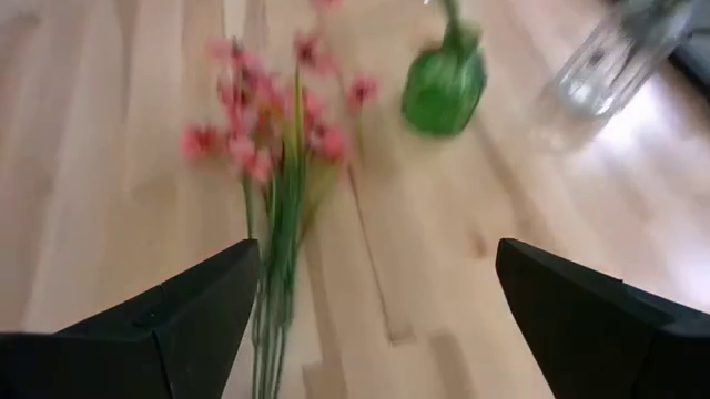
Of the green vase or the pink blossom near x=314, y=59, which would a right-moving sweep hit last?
The green vase.
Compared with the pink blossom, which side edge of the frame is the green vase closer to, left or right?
Right.
